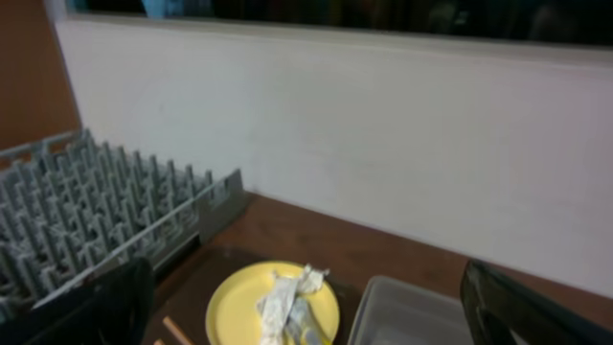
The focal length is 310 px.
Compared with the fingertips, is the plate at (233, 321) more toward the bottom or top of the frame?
bottom

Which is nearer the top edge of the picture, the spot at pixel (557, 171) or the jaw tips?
the spot at pixel (557, 171)

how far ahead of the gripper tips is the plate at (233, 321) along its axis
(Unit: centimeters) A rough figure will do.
roughly 24 cm

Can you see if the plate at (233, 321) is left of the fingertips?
yes

